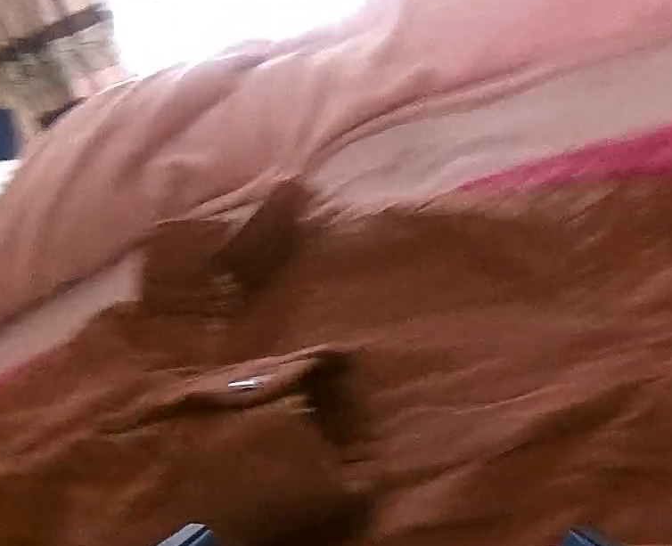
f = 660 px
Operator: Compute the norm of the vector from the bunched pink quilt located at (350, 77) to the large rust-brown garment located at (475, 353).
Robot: 51.6 cm
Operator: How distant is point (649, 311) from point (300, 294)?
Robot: 20.3 cm
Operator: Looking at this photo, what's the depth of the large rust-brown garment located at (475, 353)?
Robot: 29.8 cm
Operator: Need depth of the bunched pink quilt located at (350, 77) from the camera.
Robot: 74.0 cm
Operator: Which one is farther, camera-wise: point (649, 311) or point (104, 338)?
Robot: Point (104, 338)
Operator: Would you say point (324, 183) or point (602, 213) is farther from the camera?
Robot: Point (324, 183)
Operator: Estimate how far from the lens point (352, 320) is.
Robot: 36.3 cm
